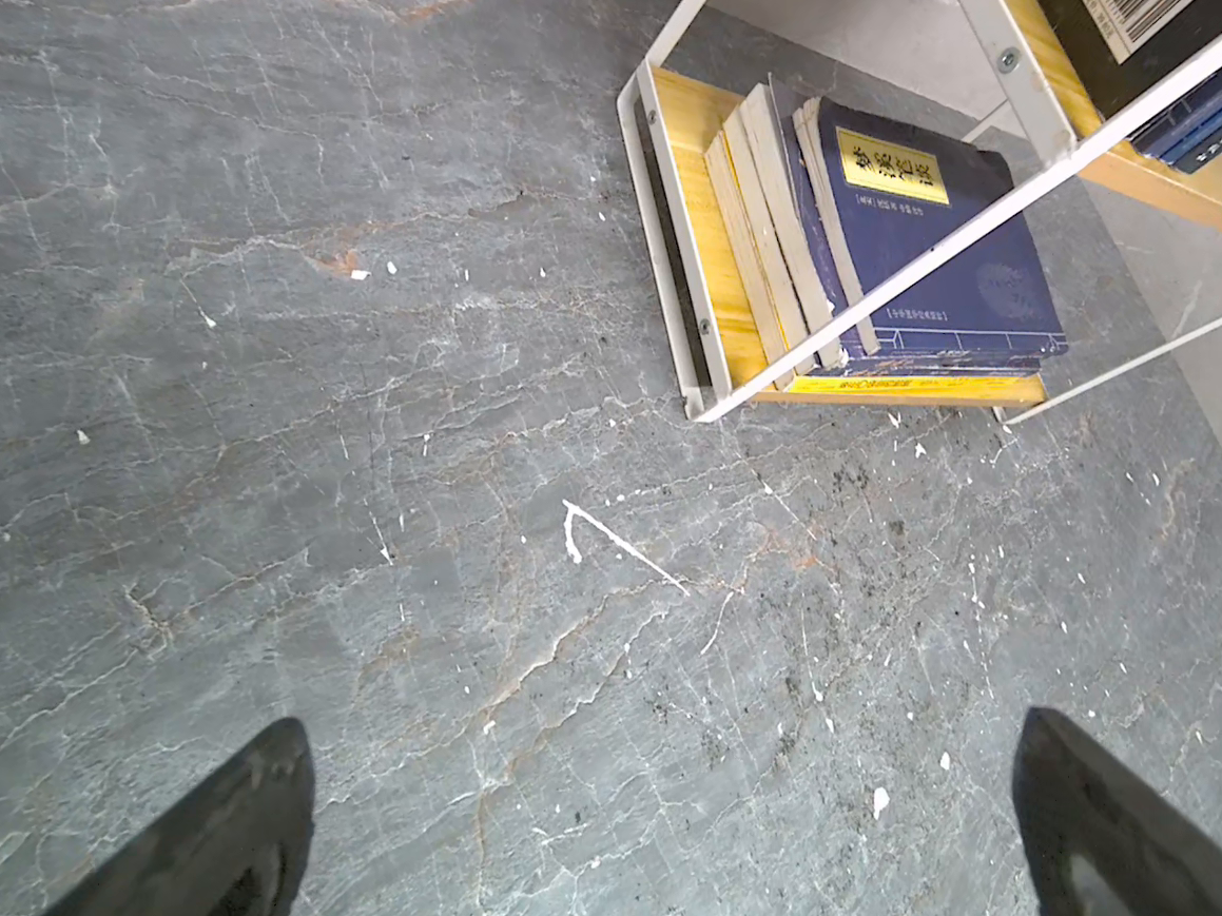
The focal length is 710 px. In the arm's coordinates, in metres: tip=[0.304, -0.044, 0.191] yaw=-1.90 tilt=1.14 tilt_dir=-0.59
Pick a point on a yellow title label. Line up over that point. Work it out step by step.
Yellow title label: pixel (892, 167)
Where the gripper would land: (391, 836)
Offset right in the picture ~ 0.182 m
Offset up in the picture ~ 0.286 m
Picture right, in the arm's axes = (cos(yaw), sin(yaw)) = (cos(-1.90), sin(-1.90)) = (-0.323, -0.946)
Picture up, in the arm's axes = (-sin(yaw), cos(yaw)) = (0.946, -0.323)
Move = offset right * picture right + offset up * picture up = 0.182 * (-0.323, -0.946) + 0.286 * (0.946, -0.323) = (0.212, -0.265) m
Target = tip + move = (0.304, -0.044) + (0.212, -0.265) = (0.516, -0.309) m
Distance to move = sqrt(0.212**2 + (-0.265)**2) = 0.339 m
Lined up already (within 0.02 m)? 0.339 >= 0.02, so no
